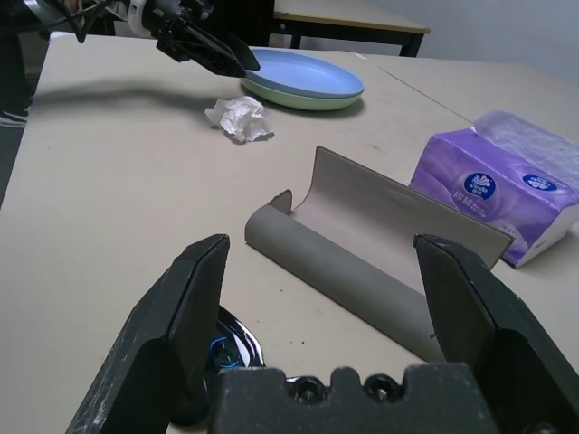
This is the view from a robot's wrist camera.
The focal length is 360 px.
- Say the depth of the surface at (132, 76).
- About 18.6 inches
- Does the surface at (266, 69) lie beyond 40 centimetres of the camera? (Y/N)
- Y
